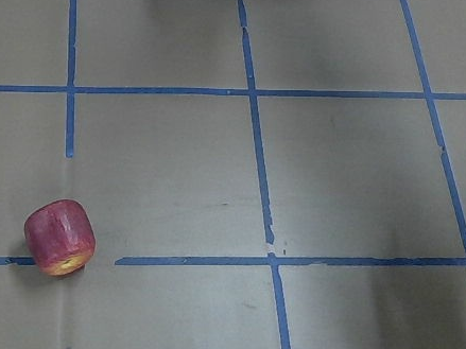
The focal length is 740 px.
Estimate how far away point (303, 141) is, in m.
0.95
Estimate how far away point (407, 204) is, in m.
0.91
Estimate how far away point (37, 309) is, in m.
0.82
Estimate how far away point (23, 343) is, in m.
0.80
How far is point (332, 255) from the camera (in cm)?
87.1
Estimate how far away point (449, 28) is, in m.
1.05
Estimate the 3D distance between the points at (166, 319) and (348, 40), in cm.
48.3
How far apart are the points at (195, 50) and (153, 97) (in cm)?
9.5
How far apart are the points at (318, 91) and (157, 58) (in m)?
0.22
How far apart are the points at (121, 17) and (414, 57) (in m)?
0.41
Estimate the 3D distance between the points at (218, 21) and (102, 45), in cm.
17.0
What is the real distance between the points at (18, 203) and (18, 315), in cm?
13.7
